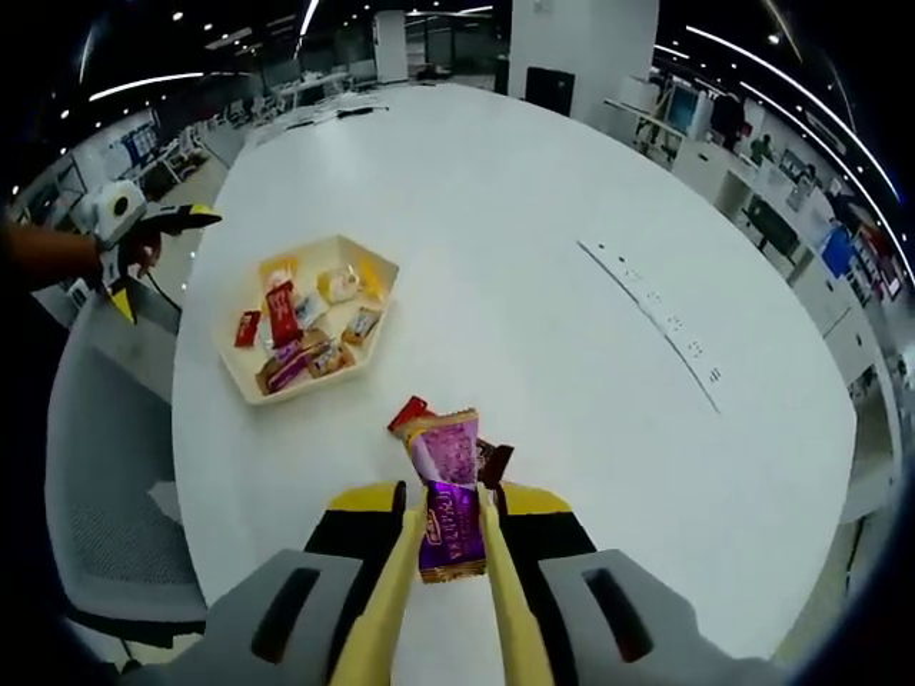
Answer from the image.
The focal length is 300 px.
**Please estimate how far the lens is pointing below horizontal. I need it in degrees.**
Approximately 57°.

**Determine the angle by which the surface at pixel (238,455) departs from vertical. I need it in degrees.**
Approximately 90°.

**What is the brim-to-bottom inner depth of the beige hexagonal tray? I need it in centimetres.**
Approximately 3 cm.

